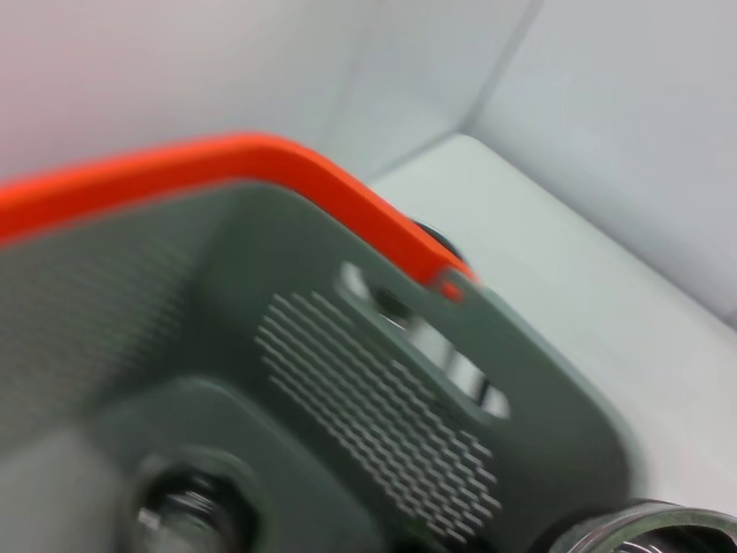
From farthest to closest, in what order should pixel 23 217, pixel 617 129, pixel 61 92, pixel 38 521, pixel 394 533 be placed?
pixel 617 129
pixel 394 533
pixel 38 521
pixel 61 92
pixel 23 217

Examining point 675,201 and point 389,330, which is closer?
point 389,330

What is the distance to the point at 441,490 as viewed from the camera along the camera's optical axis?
40.5cm

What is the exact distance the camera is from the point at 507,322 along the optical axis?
34.3 cm

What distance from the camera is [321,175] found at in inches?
14.51

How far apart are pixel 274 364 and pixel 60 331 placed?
136mm

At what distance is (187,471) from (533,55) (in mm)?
603

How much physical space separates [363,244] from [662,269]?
22.44 inches

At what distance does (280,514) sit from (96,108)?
0.256 meters

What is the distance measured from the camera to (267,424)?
1.536ft

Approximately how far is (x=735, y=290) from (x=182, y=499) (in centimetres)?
65.6

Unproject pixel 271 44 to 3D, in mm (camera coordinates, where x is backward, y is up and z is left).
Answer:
(-432, 145, 54)

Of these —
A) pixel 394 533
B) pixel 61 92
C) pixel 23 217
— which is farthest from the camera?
pixel 394 533

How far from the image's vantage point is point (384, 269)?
1.222 feet

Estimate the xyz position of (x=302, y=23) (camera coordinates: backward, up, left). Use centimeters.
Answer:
(-44.5, 16.2, 3.6)

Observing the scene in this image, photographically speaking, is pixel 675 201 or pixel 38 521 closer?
pixel 38 521

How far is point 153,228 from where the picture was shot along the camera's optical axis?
13.83 inches

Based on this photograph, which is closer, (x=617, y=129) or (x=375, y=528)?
(x=375, y=528)

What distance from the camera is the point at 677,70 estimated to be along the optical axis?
0.720 m

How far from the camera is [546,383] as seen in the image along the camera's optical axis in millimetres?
340

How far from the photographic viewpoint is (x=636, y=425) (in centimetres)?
62.6

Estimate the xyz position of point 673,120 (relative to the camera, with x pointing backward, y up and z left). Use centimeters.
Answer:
(-74.3, 16.8, -32.8)

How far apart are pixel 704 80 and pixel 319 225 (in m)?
0.522
